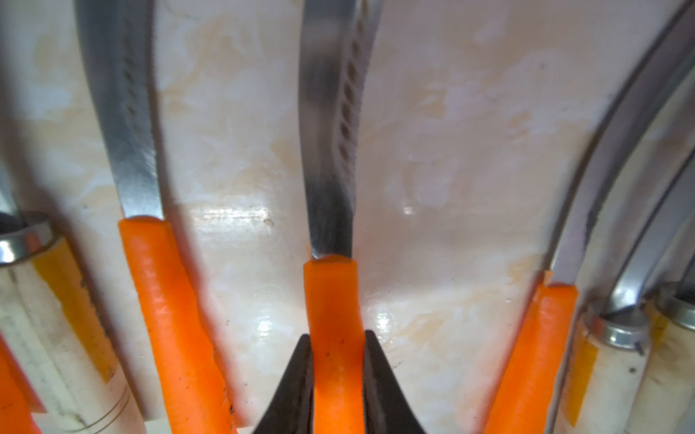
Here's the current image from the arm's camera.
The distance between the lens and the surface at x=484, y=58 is 7 centimetres.
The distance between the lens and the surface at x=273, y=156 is 8 centimetres.
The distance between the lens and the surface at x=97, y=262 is 9 centimetres.
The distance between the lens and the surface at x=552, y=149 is 8 centimetres.
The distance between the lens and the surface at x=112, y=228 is 9 centimetres.
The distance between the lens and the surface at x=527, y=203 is 9 centimetres.
